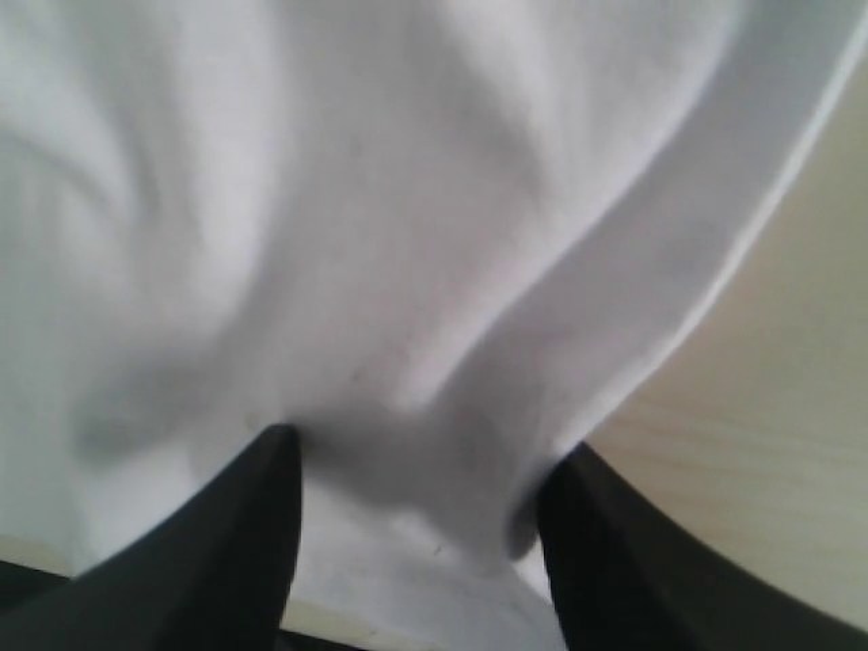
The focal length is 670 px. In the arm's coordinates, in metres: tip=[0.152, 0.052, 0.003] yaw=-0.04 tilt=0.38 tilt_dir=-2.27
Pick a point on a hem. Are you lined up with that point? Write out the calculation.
Hem: at (448, 475)
Spot straight below the gripper: (434, 456)
Offset right in the image ≈ 0.002 m
Offset up in the image ≈ -0.005 m
Image right, in the arm's axes = (cos(yaw), sin(yaw)) = (cos(-0.04), sin(-0.04)) = (0.999, -0.040)
Image up, in the arm's axes = (-sin(yaw), cos(yaw)) = (0.040, 0.999)
Move = offset right × image right + offset up × image up = 0.002 × (0.999, -0.040) + (-0.005) × (0.040, 0.999) = (0.002, -0.005) m
New position = tip + move = (0.152, 0.052) + (0.002, -0.005) = (0.154, 0.047) m
Length of the move = √(0.002² + (-0.005)²) = 0.005 m
Lined up (within 0.02 m)? 0.005 < 0.02, so yes
